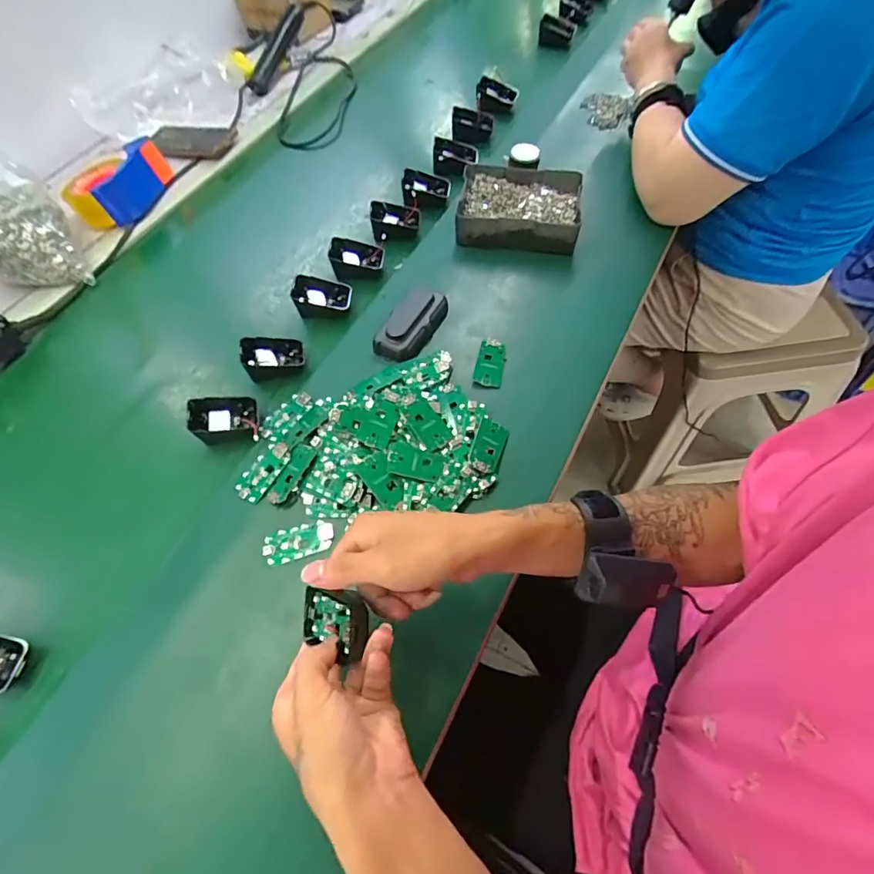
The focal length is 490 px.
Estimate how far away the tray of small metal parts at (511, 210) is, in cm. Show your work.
Opposite edges: (455, 212), (581, 211)
Physical size ≈ 16.8 cm
Size in pixels = √((581 − 455)² + (212 − 211)²) = 126 px
Depth = focal length × physical size / size in pixels = 490 × 16.8 / 126 = 65.3 cm
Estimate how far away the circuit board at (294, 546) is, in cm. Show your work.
Opposite edges: (262, 552), (334, 532)
Physical size ≈ 7.0 cm
Size in pixels = √((334 − 262)² + (552 − 532)²) = 75 px
Depth = focal length × physical size / size in pixels = 490 × 7.0 / 75 = 45.7 cm
